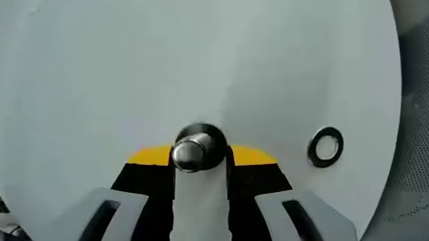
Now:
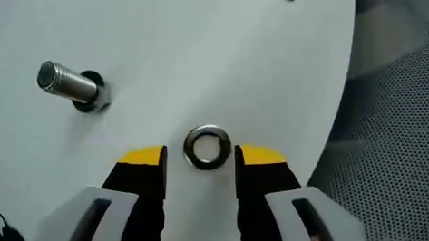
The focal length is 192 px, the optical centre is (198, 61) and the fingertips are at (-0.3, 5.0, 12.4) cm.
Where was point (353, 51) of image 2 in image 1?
[395, 18]
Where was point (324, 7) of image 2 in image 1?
out of view
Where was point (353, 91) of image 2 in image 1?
[405, 53]
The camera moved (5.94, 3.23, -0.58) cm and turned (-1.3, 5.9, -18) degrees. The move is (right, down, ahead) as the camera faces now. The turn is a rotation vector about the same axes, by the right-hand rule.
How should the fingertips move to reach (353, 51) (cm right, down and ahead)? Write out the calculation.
In image 1: (395, 18)
Lens distortion: too large to triangulate
Estimated depth ≈ 16.9 cm
Right of the camera ≈ 17.9 cm
Down from the camera ≈ -1.2 cm
Offset = (right, down, depth) − fingertips = (17.9, -1.2, 16.9) − (-0.3, 5.0, 12.4) = (18.2, -6.2, 4.5) cm
Between the fingers? no
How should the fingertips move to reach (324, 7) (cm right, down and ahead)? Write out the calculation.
In image 1: out of view, so can't triangulate
Estimated depth ≈ 18.4 cm
Right of the camera ≈ 14.7 cm
Down from the camera ≈ -6.3 cm
Offset = (right, down, depth) − fingertips = (14.7, -6.3, 18.4) − (-0.3, 5.0, 12.4) = (15.0, -11.3, 6.0) cm
Between the fingers? no
